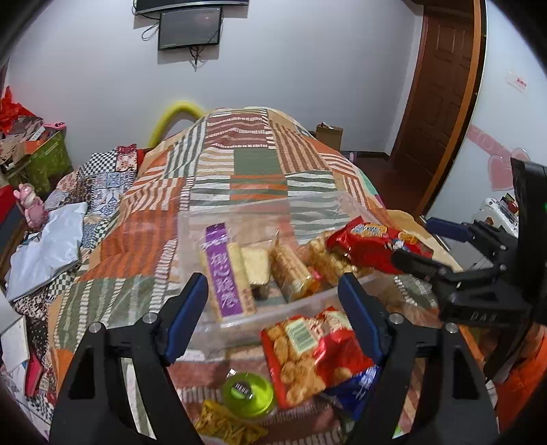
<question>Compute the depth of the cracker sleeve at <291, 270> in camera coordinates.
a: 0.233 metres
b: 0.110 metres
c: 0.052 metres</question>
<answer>a</answer>
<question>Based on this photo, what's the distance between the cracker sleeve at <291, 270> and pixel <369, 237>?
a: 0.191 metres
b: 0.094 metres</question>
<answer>b</answer>
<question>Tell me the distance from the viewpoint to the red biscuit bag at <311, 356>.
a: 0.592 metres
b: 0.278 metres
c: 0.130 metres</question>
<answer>c</answer>
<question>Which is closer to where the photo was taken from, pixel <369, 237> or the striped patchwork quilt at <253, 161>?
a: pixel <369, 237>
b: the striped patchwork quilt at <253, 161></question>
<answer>a</answer>
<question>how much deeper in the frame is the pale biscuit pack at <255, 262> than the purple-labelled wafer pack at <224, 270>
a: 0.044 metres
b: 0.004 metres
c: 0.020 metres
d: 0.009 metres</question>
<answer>a</answer>
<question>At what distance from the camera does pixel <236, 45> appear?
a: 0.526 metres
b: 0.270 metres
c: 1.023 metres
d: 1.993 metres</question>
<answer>c</answer>
